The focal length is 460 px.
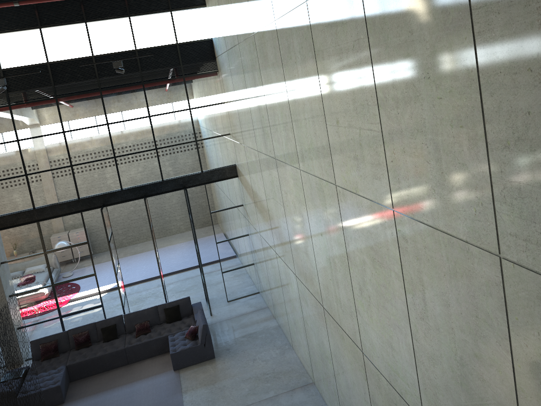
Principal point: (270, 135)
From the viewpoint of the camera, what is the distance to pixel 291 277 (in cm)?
916

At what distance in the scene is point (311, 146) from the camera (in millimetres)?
6430

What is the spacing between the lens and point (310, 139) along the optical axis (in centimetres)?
644

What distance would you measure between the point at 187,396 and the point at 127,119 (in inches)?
264

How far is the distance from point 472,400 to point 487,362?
0.55m

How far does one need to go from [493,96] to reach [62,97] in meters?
11.1

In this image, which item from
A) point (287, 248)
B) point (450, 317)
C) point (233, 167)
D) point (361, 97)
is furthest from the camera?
point (233, 167)

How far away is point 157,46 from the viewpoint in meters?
12.3

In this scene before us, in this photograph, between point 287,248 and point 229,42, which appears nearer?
point 287,248

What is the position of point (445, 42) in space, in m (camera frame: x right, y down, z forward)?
(1.23, -0.65, 3.25)

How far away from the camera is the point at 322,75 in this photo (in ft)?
18.3

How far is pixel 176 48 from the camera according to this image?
12.4 metres

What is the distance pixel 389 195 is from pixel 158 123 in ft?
29.4

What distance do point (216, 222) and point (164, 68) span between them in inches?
176

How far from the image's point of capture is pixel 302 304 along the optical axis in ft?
28.6

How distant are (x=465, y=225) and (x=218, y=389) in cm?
793

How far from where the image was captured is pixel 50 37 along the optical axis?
11585 mm

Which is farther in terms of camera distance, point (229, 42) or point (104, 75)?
point (104, 75)

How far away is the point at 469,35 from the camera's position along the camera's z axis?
3005mm

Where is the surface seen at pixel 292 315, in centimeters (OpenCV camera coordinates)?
(46, 380, 979)

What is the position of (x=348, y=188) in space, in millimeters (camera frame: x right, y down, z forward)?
(923, 632, 5456)

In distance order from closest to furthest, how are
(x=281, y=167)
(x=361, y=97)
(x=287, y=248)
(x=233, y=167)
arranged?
(x=361, y=97)
(x=281, y=167)
(x=287, y=248)
(x=233, y=167)

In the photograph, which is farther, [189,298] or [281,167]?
[189,298]
